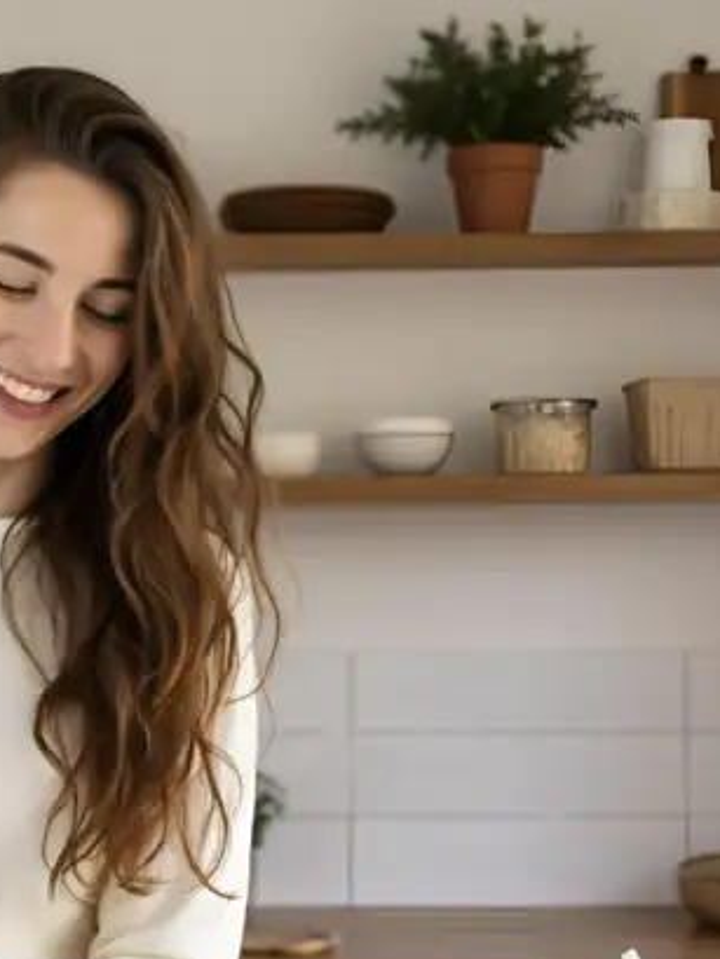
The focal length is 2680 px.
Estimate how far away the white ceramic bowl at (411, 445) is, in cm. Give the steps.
Edge pixels: (357, 443), (452, 443)
Real size ≈ 13.1 cm
Size in the image = 452 − 357 = 95 px
Depth = focal length × real size ÷ size in the image = 2680 × 13.1 ÷ 95 = 369.6 cm
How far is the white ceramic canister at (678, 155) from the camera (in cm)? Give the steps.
Edge pixels: (677, 117), (677, 191)
Real size ≈ 10.2 cm
Size in the image = 191 − 117 = 74 px
Depth = focal length × real size ÷ size in the image = 2680 × 10.2 ÷ 74 = 369.4 cm
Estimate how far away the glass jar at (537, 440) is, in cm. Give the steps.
Edge pixels: (490, 408), (596, 408)
Real size ≈ 14.4 cm
Size in the image = 596 − 490 = 106 px
Depth = focal length × real size ÷ size in the image = 2680 × 14.4 ÷ 106 = 364.1 cm
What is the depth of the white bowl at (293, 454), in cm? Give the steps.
Edge pixels: (256, 452), (322, 452)
Real size ≈ 9.1 cm
Size in the image = 322 − 256 = 66 px
Depth = focal length × real size ÷ size in the image = 2680 × 9.1 ÷ 66 = 369.5 cm
